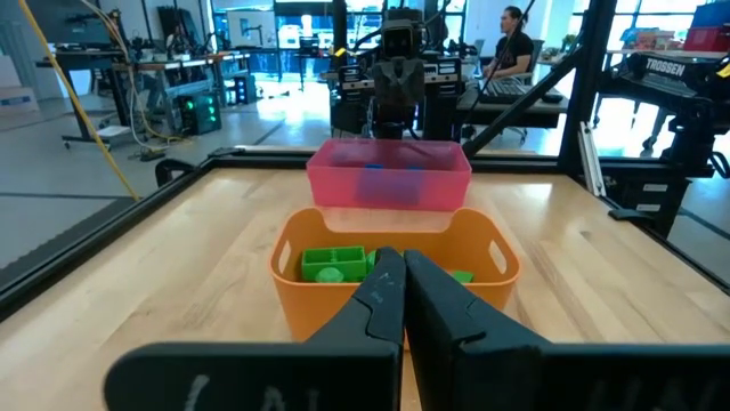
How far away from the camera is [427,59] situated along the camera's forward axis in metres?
0.550

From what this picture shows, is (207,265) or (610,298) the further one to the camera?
(207,265)

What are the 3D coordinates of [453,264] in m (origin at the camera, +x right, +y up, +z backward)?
(0.094, -0.061, -0.408)

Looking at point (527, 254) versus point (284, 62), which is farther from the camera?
point (284, 62)

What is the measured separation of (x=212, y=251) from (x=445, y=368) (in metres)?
0.444

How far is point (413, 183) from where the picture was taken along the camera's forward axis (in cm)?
54.7

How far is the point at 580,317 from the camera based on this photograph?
0.348m

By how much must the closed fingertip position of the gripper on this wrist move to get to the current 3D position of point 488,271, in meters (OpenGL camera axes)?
(0.108, -0.041, -0.252)

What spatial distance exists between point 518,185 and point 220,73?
15.133 feet

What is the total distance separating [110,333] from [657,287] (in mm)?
547

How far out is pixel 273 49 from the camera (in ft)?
14.268

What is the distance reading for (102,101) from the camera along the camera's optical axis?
4.306 m

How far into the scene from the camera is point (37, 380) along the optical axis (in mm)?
282

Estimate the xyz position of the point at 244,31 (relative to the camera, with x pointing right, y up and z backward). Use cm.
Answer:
(-143.1, 205.7, -424.5)

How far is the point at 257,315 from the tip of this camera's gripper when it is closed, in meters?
0.281

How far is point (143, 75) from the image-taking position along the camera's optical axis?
405.2cm

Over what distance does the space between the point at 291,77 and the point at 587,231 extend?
4.642m

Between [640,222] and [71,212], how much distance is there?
10.365 feet

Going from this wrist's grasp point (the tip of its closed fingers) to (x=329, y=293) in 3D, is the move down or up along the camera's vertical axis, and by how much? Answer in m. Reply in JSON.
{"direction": "down", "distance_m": 0.042}

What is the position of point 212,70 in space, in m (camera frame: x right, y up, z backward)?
(-1.907, 1.703, -4.499)

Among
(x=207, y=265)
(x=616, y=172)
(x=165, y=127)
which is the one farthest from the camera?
(x=165, y=127)

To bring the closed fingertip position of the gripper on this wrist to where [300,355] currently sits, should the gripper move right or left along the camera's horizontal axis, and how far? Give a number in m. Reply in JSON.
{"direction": "left", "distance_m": 0.017}

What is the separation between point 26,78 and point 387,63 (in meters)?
6.012

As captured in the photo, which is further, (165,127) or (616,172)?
(165,127)

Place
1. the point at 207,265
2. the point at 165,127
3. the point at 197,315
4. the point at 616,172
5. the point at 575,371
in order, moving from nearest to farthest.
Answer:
the point at 575,371
the point at 197,315
the point at 207,265
the point at 616,172
the point at 165,127

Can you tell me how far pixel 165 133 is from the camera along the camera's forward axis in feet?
14.044

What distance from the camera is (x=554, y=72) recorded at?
66.2 cm
